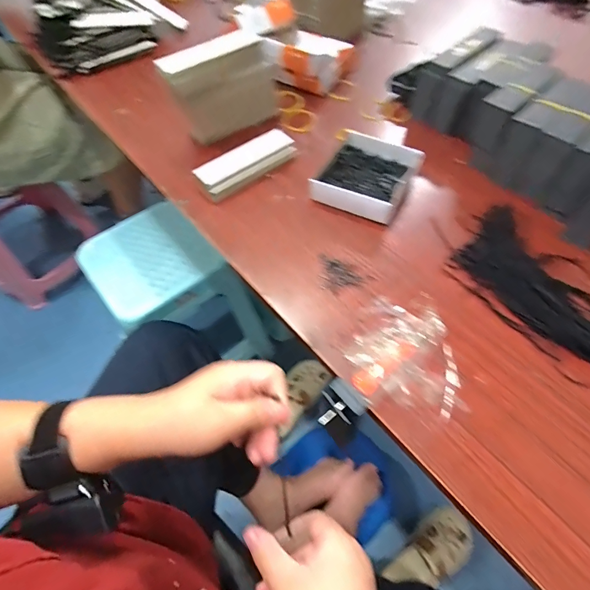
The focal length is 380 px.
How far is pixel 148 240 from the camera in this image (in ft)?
2.69

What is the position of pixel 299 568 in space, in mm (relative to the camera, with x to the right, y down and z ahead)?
(3, 203, 280)

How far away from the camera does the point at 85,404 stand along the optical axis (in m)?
0.30

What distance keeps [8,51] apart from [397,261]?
1246 millimetres

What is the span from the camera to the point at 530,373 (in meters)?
0.33

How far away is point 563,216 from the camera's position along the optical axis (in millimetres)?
425

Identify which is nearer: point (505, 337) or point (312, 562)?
point (312, 562)

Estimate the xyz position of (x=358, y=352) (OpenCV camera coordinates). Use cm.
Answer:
(5.8, 5.2, 34.6)

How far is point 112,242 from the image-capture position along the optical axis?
2.708 feet

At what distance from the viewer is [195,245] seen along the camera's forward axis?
79.6cm

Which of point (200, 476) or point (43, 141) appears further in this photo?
point (43, 141)

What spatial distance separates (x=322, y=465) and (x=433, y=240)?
55.8 centimetres

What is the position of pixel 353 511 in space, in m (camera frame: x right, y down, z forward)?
(0.109, 0.404, 0.704)

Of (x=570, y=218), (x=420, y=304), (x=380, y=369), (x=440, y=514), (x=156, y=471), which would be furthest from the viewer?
(x=440, y=514)

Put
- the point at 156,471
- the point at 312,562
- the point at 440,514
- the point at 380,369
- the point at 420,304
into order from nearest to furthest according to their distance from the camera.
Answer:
1. the point at 312,562
2. the point at 380,369
3. the point at 420,304
4. the point at 156,471
5. the point at 440,514

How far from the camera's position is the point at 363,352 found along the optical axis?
34.6 centimetres

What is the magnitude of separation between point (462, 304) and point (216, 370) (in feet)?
0.80

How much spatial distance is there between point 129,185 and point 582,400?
1.54 m

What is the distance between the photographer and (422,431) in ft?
1.01

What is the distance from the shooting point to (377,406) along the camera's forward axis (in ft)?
1.04

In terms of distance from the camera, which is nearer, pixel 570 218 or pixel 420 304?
pixel 420 304

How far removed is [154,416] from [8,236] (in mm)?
1629

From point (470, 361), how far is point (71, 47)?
31.05 inches
